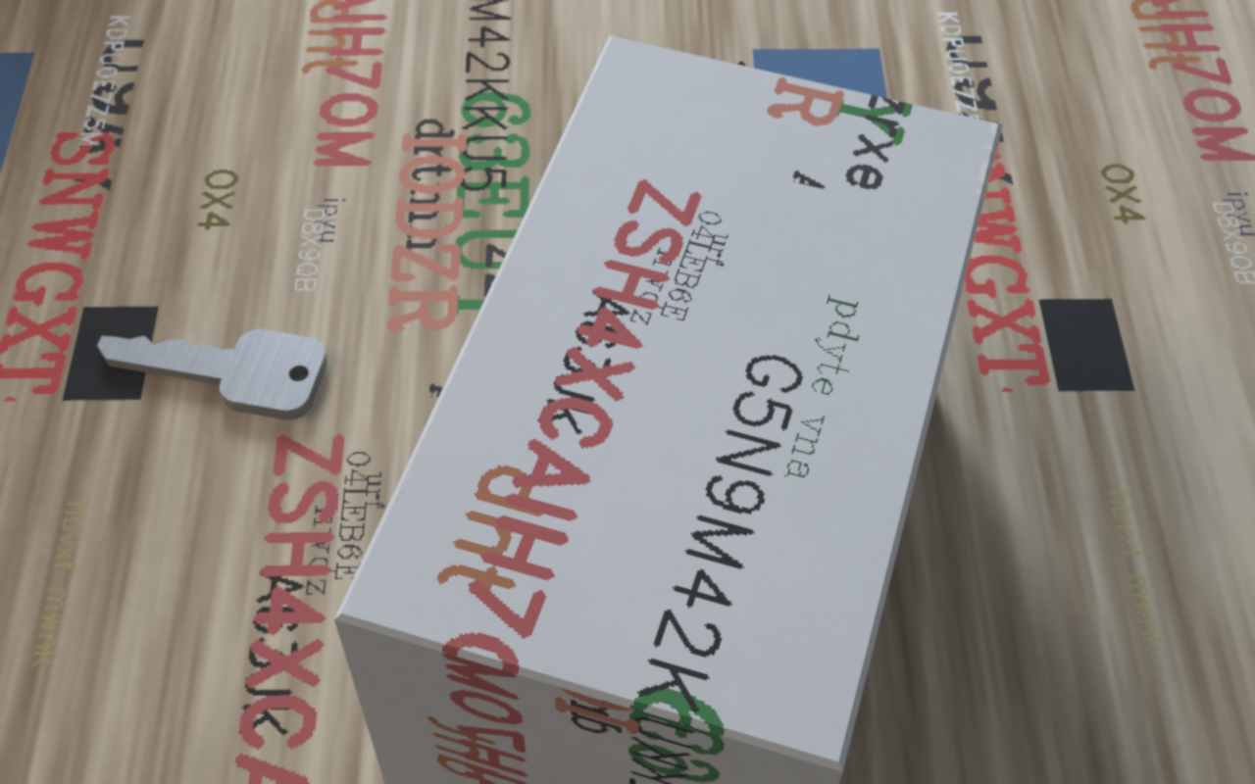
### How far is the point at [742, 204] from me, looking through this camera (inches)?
9.6 inches

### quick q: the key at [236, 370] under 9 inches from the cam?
no

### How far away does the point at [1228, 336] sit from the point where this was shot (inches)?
12.7 inches

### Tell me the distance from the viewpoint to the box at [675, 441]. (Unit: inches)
8.6 inches

